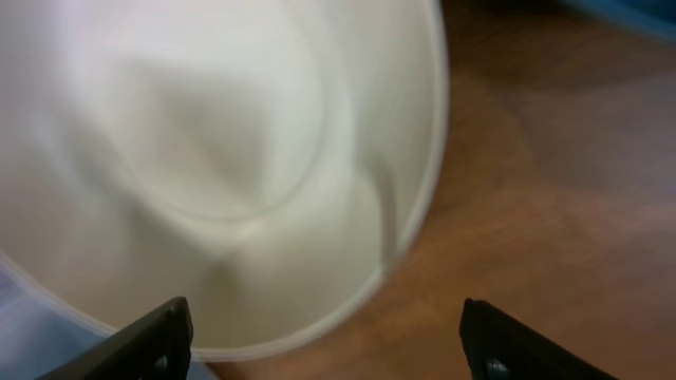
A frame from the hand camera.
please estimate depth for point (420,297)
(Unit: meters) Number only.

0.178

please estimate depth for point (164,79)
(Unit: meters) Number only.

0.167

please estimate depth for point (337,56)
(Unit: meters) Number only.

0.148

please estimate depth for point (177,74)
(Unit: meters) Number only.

0.165

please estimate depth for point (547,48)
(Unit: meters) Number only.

0.133

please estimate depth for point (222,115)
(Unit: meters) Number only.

0.167

